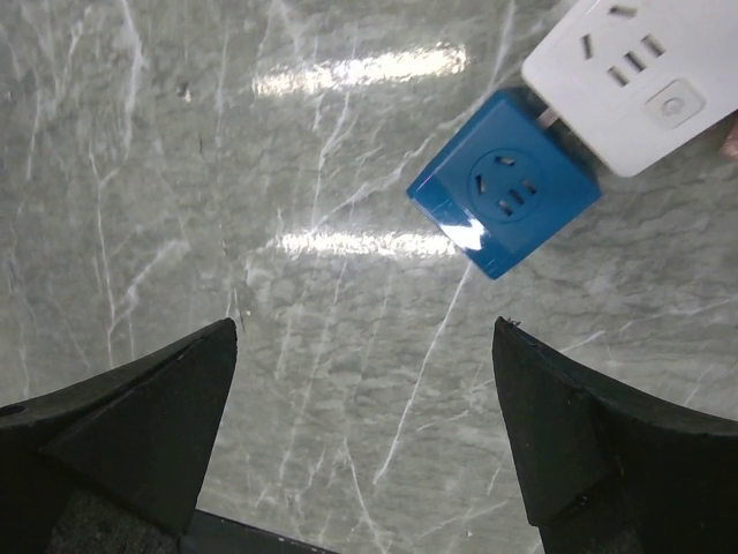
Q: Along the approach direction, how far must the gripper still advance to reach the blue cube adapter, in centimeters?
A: Roughly 6.7 cm.
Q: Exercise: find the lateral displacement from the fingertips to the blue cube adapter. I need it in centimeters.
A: 5.6 cm to the right.
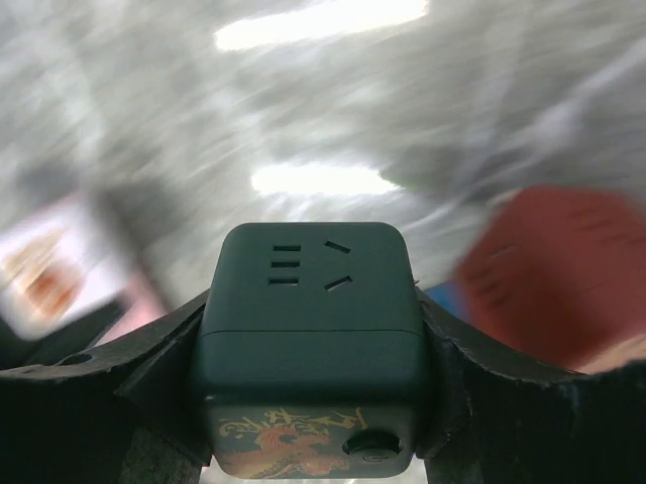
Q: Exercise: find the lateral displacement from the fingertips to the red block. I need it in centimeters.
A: 7.2 cm to the right.
